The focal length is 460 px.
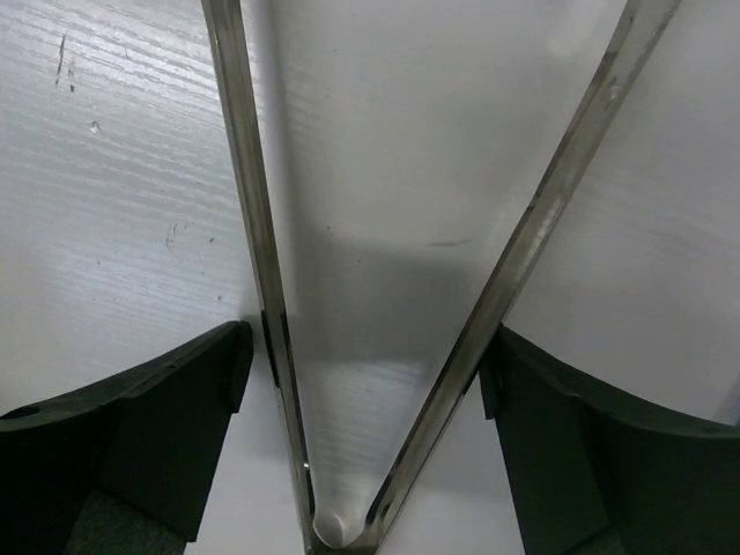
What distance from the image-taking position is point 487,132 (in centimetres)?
13.0

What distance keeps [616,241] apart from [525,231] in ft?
0.10

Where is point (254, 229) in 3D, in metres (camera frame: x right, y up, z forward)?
(-0.038, 0.014, 0.139)

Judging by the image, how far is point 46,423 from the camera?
0.07 metres

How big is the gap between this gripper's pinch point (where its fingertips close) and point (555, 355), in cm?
6.6

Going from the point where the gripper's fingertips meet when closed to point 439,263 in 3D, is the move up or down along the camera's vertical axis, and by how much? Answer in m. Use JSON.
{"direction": "up", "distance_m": 0.023}

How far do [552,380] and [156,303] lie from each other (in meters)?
0.12

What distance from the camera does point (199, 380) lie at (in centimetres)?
11.5

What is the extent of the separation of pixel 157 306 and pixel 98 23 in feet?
0.27

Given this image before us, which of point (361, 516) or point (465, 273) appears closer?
point (465, 273)

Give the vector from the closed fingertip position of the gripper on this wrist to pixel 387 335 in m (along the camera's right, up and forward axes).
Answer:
(0.008, -0.001, 0.002)

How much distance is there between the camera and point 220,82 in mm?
126

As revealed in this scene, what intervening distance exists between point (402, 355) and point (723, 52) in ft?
0.42

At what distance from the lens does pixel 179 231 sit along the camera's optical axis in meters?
0.14

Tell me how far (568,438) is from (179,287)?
4.74 inches

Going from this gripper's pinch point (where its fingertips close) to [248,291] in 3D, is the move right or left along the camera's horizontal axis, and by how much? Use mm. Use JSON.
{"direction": "left", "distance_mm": 37}

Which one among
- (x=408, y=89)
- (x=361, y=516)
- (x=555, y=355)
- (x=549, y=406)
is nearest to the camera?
(x=549, y=406)

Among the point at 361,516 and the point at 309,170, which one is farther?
the point at 361,516

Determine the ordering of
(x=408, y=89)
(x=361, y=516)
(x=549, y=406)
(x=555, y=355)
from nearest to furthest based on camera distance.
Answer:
(x=549, y=406), (x=408, y=89), (x=555, y=355), (x=361, y=516)

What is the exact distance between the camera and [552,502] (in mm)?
92

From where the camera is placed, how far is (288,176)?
134 mm

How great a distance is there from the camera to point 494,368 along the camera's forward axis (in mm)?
138

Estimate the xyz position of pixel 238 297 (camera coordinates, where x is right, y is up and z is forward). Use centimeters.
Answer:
(-4.6, -0.8, 14.7)

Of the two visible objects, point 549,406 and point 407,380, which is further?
point 407,380

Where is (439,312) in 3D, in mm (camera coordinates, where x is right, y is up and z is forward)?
(19, -13, 148)

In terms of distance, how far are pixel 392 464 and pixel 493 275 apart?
80 millimetres

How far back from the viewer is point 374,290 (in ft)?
0.48
